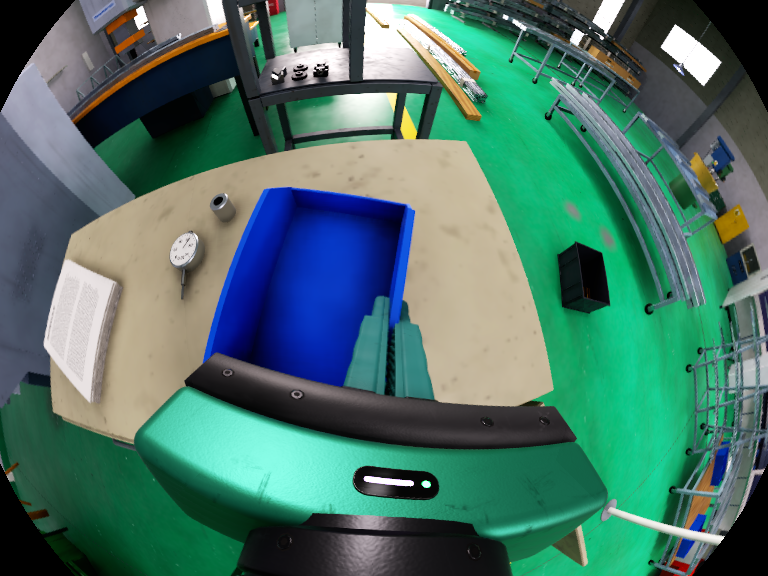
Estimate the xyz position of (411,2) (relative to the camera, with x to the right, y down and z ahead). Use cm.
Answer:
(100.9, -1047.1, 500.0)

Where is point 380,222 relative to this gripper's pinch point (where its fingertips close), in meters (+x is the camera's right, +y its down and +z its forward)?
(-0.008, -0.087, 0.049)

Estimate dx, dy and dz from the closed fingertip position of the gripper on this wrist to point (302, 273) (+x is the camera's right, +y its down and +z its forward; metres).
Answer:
(-0.082, -0.033, 0.025)

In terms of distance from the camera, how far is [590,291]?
1461 mm

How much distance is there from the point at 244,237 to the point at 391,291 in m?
0.123

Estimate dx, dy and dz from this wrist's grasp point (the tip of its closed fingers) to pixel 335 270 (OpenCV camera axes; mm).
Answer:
(-50, -36, 28)

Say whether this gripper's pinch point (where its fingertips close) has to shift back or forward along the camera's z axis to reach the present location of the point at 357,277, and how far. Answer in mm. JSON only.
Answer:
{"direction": "forward", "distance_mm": 28}

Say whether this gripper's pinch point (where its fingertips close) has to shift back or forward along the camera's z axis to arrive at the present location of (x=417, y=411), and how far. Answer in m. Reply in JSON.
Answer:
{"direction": "back", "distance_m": 0.138}

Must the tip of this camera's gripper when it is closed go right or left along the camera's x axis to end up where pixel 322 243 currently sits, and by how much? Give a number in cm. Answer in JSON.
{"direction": "left", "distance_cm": 6.5}

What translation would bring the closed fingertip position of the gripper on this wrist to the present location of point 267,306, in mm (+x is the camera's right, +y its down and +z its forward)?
(-113, -2, 12)

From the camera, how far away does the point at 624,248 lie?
67.86 inches

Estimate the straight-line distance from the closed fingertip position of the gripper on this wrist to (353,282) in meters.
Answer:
0.048

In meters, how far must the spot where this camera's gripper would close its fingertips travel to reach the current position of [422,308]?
0.101

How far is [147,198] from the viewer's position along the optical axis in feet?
1.062

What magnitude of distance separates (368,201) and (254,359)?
0.592ft

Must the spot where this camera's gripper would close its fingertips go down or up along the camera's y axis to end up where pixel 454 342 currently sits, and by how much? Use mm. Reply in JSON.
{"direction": "down", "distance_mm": 45}

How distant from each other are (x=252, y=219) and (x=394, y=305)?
126mm

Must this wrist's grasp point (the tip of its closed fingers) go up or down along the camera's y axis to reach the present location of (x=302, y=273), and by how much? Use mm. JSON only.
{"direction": "up", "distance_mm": 33}

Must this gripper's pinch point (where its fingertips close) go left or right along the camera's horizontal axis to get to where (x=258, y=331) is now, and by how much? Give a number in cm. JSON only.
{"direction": "left", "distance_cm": 11.9}

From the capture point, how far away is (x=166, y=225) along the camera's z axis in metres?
0.308
